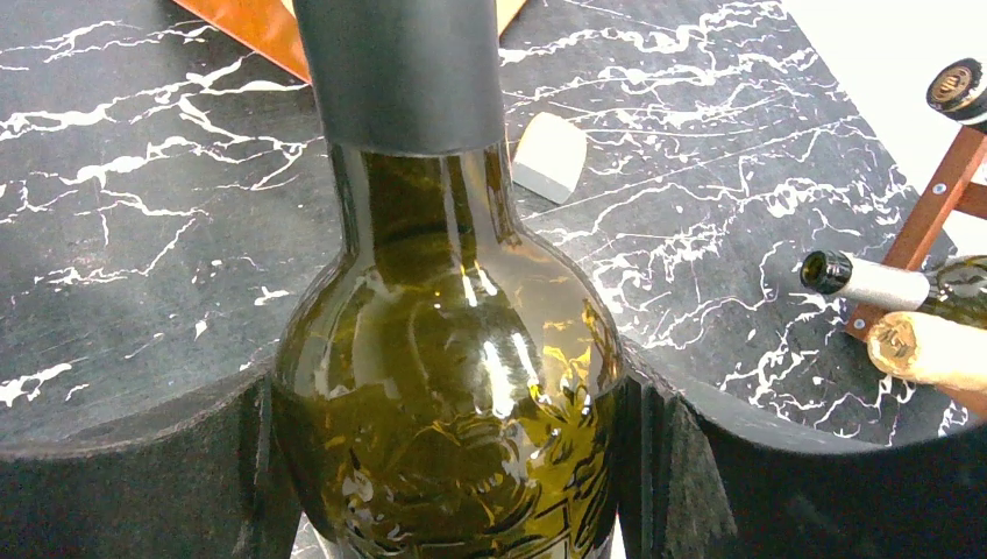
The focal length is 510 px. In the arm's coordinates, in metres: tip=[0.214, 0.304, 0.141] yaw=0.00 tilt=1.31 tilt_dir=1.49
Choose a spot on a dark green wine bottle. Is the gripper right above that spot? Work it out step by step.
Dark green wine bottle: pixel (454, 349)
Going straight down, the gripper lands at: (405, 417)
Error right in the picture ≈ -0.019 m, after correcting for the viewing angle (in raw pixels, the point is right of the landing spot)
Error up in the picture ≈ -0.022 m, after correcting for the viewing angle (in raw pixels, the point is above the landing spot)
Picture right, in the arm's axes = (cos(yaw), sin(yaw)) = (cos(0.00), sin(0.00)) = (1.000, 0.000)
Picture up, in the arm's axes = (-sin(yaw), cos(yaw)) = (0.000, 1.000)
Move = error right × picture right + error up × picture up = -0.019 × (1.000, 0.000) + (-0.022) × (0.000, 1.000) = (-0.019, -0.022) m
Target = tip + move = (0.214, 0.304) + (-0.019, -0.022) = (0.195, 0.282) m
Length of the move = √((-0.019)² + (-0.022)²) = 0.029 m
Lined up (within 0.02 m)? 0.029 ≥ 0.02, so no
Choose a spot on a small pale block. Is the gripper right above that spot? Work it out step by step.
Small pale block: pixel (549, 155)
Going straight down, the gripper lands at: (405, 417)
Error right in the picture ≈ 0.077 m
Error up in the picture ≈ 0.162 m
Picture right, in the arm's axes = (cos(yaw), sin(yaw)) = (cos(0.00), sin(0.00)) = (1.000, 0.000)
Picture up, in the arm's axes = (-sin(yaw), cos(yaw)) = (0.000, 1.000)
Move = error right × picture right + error up × picture up = 0.077 × (1.000, 0.000) + 0.162 × (0.000, 1.000) = (0.077, 0.162) m
Target = tip + move = (0.214, 0.304) + (0.077, 0.162) = (0.291, 0.466) m
Length of the move = √(0.077² + 0.162²) = 0.179 m
Lined up (within 0.02 m)? 0.179 ≥ 0.02, so no
